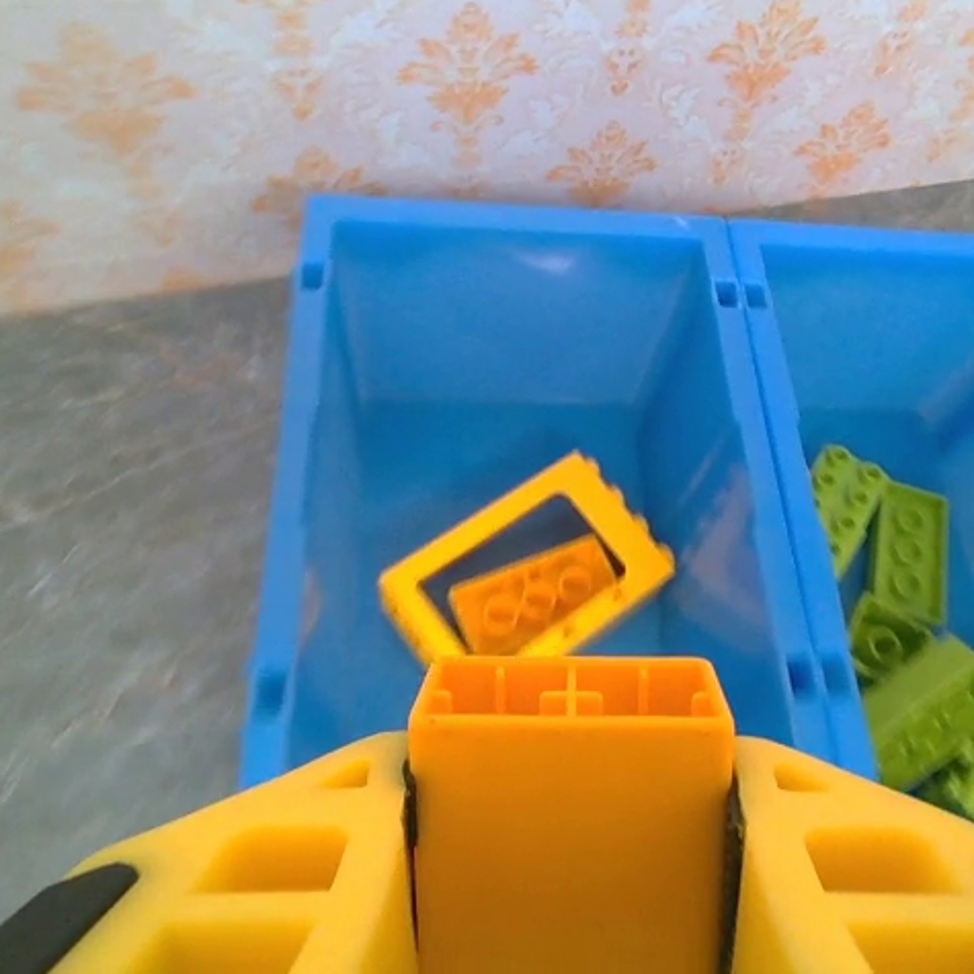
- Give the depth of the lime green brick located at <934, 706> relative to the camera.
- about 30.0 cm
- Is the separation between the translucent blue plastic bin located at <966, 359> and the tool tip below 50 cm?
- yep
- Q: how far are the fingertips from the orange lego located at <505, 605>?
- about 21.5 cm
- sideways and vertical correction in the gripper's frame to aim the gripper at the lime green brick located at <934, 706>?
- right by 13.5 cm, down by 13.3 cm
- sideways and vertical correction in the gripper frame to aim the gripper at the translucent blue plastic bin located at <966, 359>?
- right by 18.0 cm, down by 3.7 cm
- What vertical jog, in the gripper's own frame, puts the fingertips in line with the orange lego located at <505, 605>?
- down by 10.4 cm
